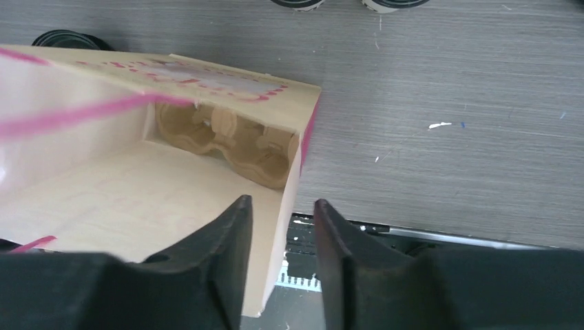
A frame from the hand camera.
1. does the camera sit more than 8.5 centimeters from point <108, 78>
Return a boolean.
True
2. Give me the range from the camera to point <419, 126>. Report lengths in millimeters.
389 millimeters.
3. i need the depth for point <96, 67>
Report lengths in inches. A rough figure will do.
8 inches.
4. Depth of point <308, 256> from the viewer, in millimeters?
462 millimeters.
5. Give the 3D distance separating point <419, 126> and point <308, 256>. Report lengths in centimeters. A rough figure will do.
25 centimeters.
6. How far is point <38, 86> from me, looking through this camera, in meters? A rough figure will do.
0.21 meters.
